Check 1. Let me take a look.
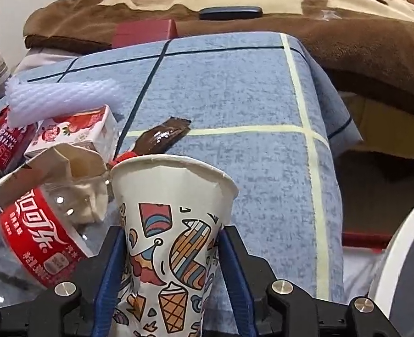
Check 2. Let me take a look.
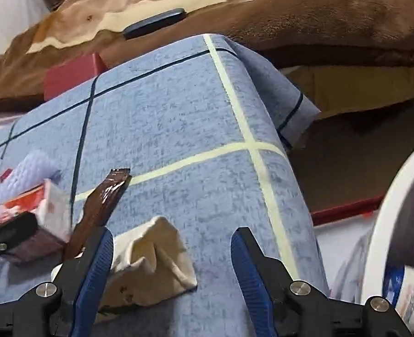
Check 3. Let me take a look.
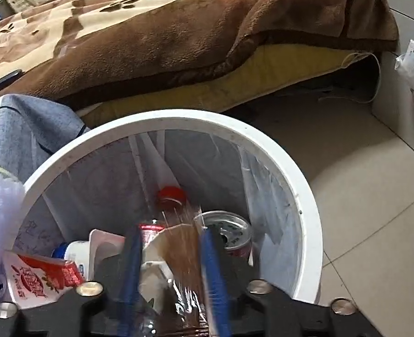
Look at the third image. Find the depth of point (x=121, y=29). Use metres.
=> 0.529
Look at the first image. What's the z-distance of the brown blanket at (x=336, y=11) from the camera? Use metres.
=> 0.483
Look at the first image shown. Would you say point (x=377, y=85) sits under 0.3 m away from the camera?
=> no
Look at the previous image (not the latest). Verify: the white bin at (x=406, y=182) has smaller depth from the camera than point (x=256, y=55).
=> yes
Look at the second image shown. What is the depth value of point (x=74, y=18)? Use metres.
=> 0.700
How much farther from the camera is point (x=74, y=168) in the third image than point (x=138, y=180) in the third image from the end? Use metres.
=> 0.132
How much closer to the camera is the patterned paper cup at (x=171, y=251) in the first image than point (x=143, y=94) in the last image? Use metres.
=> 0.458
